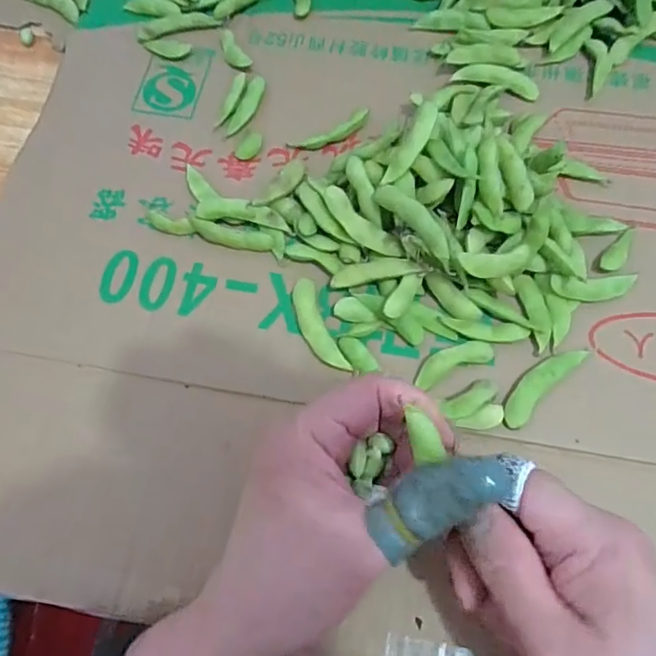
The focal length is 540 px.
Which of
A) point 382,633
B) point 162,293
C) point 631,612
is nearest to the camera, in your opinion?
point 631,612

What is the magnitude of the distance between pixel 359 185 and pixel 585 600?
8.78 inches

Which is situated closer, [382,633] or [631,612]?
[631,612]

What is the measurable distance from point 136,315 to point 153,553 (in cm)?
12.9

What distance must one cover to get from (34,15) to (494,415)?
1.417ft

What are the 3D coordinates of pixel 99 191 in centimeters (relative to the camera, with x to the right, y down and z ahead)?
(-14.3, -8.6, 33.9)

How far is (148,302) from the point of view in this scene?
314mm

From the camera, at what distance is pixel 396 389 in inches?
8.73

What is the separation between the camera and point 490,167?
0.287 metres

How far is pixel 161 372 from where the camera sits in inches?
11.79

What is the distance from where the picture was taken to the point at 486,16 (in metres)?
0.374

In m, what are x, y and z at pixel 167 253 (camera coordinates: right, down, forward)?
(-0.096, -0.045, 0.326)

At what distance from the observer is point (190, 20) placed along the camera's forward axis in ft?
1.263

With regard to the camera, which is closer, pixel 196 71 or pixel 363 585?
pixel 363 585

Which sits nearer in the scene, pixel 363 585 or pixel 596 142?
pixel 363 585

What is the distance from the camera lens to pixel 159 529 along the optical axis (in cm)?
26.9

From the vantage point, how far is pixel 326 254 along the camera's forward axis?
317 mm

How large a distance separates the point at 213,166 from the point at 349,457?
21.4 cm

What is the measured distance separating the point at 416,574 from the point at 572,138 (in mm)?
284

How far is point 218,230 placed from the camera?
12.69 inches

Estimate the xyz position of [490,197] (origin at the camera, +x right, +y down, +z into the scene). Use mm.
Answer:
(85, -68, 284)

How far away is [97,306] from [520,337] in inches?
9.41

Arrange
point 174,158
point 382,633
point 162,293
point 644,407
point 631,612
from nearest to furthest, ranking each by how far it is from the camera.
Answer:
point 631,612
point 382,633
point 644,407
point 162,293
point 174,158
